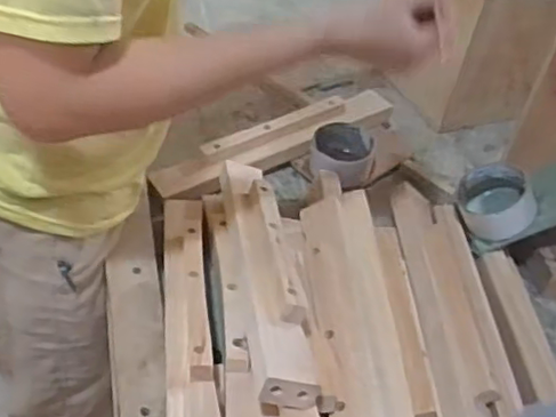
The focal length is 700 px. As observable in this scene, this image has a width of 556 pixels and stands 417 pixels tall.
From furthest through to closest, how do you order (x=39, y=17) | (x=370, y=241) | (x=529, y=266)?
1. (x=529, y=266)
2. (x=370, y=241)
3. (x=39, y=17)

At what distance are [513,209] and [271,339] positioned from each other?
1.268ft

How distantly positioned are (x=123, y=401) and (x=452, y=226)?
1.441 feet

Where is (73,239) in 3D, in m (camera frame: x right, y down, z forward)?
(-0.217, 0.033, 0.728)

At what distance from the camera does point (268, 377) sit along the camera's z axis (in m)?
0.553

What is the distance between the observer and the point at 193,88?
594 mm

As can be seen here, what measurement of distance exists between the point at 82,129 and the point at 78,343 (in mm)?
372

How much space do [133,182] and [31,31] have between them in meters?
0.296

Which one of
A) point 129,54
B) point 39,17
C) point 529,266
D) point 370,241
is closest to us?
point 39,17

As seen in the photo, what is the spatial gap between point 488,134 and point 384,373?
0.594m

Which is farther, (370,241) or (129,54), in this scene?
(370,241)

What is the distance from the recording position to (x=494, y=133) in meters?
1.137

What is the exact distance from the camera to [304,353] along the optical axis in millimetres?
590

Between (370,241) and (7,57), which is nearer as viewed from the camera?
(7,57)

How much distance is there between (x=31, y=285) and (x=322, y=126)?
1.489ft

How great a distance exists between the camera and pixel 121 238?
79.2 centimetres

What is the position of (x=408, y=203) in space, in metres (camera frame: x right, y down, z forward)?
(0.157, -0.004, 0.871)

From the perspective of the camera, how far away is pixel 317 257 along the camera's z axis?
0.742 m

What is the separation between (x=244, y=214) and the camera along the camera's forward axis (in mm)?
760

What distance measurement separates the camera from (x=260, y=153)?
94.7 centimetres

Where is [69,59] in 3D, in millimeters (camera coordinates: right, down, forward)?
(-159, -112, 529)

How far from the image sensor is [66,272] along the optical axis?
28.90 inches
